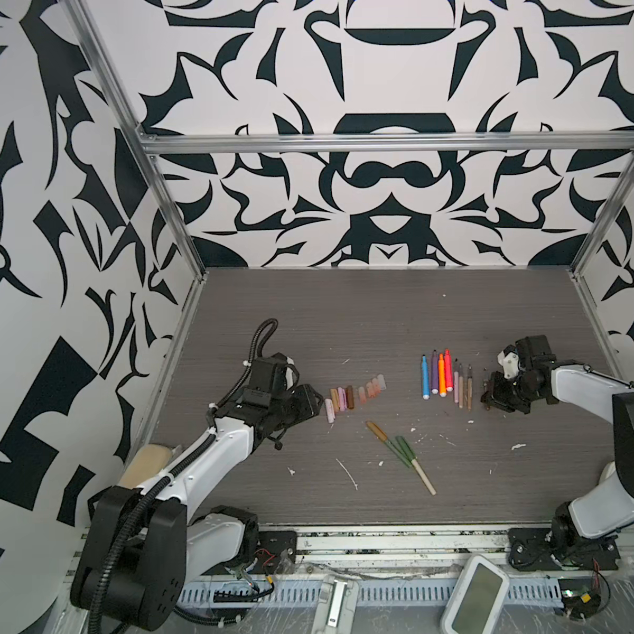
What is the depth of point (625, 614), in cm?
69.1
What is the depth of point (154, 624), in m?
0.416
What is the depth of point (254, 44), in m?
0.802
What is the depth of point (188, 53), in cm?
81.7
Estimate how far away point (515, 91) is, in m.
0.880
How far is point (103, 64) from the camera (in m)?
0.807
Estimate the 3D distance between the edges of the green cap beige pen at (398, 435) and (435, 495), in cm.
14.0
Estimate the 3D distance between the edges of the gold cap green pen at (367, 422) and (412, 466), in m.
0.135
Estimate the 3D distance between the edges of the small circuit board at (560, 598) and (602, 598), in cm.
7.3
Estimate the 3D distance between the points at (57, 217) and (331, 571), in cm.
81.1
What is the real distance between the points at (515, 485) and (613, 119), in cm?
85.2
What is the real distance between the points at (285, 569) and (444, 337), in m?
0.640
